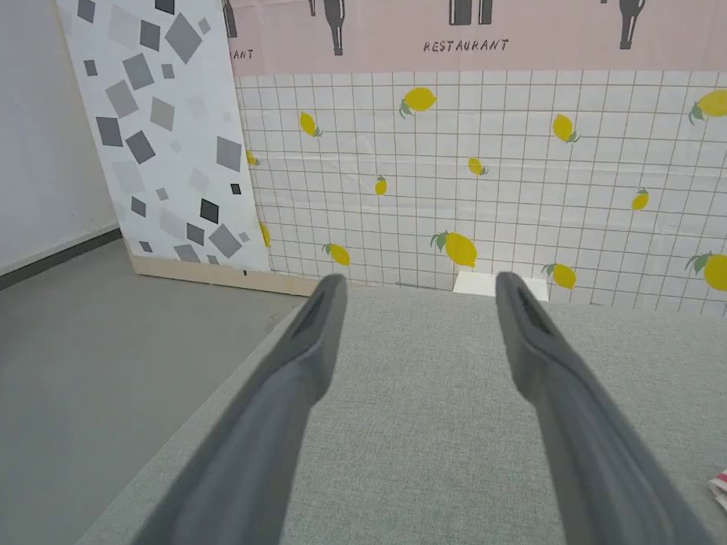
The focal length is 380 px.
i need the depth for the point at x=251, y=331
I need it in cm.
107.1
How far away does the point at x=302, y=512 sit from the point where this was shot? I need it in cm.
24.6
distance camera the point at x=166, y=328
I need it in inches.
44.8
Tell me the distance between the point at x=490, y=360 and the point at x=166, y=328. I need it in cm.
104.1
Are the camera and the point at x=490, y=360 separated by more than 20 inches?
No.
